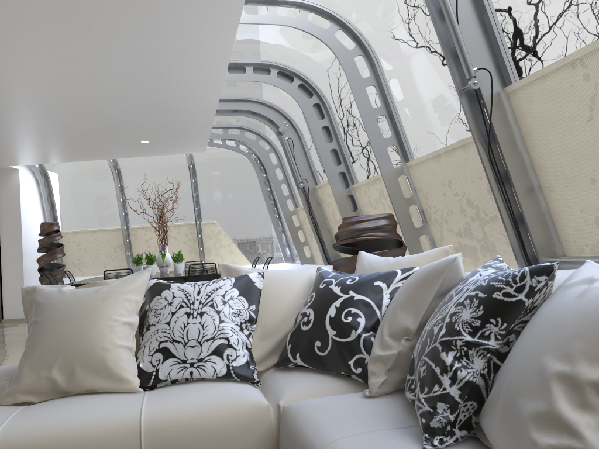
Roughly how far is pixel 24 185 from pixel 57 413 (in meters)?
9.50

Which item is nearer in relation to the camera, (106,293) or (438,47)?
(106,293)

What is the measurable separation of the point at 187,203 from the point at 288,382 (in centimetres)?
930

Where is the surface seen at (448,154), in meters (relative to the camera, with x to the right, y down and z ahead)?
(1.17, -0.56, 4.09)

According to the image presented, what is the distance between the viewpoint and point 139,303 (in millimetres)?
2281

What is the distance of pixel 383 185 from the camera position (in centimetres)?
543

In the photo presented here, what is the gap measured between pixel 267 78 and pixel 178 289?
437cm

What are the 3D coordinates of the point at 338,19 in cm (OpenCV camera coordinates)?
(36, -188, 475)

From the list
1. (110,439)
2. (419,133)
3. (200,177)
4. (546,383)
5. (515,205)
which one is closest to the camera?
(546,383)

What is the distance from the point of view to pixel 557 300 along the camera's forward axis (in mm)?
1166

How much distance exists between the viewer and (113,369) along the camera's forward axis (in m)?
2.05

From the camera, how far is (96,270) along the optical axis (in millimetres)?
11272

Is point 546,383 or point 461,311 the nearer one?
point 546,383

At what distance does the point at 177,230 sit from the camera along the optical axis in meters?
11.1

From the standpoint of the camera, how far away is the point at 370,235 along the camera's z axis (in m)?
3.83

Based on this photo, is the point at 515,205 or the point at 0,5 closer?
the point at 515,205

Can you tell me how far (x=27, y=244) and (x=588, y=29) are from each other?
10.1m

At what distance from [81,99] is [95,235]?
567 cm

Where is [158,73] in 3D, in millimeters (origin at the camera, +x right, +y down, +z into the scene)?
(-1449, -1551, 5319)

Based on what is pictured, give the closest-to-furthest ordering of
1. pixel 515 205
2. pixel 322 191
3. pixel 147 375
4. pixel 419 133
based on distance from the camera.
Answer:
pixel 147 375 → pixel 515 205 → pixel 419 133 → pixel 322 191

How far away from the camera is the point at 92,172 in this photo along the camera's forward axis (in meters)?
10.8

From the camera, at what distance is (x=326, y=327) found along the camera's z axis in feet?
6.93

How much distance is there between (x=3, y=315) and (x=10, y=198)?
2224 millimetres
